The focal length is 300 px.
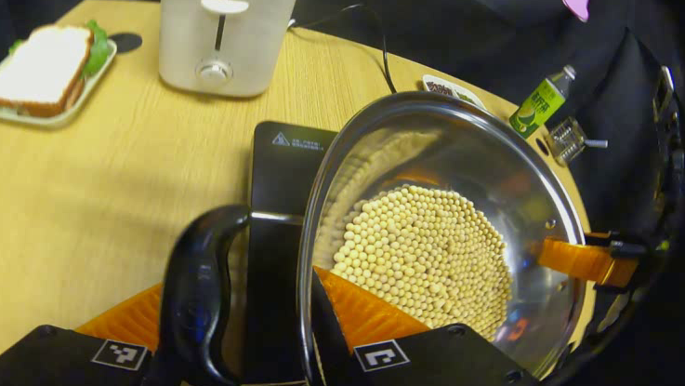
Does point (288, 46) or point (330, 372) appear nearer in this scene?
point (330, 372)

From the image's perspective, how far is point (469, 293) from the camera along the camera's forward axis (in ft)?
0.687

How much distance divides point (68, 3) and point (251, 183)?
0.552 metres

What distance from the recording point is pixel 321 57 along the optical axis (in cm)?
37.7

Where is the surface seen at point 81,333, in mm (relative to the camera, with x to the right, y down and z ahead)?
(-75, 57, 57)

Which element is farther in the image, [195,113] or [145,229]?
[195,113]

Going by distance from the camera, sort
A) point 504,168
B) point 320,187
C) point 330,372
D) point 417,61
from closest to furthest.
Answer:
1. point 330,372
2. point 320,187
3. point 504,168
4. point 417,61

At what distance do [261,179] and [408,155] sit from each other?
10.9 cm

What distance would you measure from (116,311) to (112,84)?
25.1 cm

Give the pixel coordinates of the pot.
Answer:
(541, 202)

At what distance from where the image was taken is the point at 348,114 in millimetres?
328

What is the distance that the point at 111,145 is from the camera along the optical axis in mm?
179

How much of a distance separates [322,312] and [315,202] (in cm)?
5.0

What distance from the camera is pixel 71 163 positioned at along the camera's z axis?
0.507ft

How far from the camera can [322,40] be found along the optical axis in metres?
0.411

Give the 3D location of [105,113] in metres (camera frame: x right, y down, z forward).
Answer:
(-0.202, -0.075, 0.188)

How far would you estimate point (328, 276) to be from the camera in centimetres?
13.9

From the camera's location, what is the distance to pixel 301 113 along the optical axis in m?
0.294
